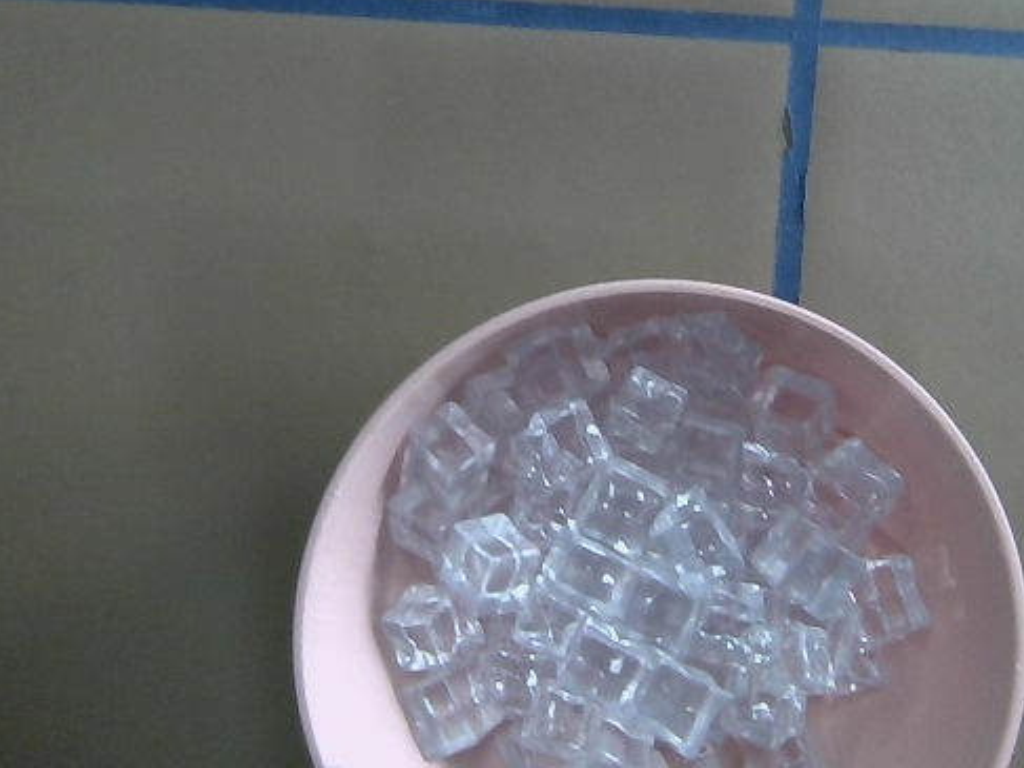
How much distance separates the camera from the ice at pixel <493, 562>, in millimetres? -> Maybe 307 mm.
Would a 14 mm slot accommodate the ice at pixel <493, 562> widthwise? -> no
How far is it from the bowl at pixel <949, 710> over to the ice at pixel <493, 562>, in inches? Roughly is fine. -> I get 6 in.
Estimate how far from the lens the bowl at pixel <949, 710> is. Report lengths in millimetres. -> 288 mm or so.
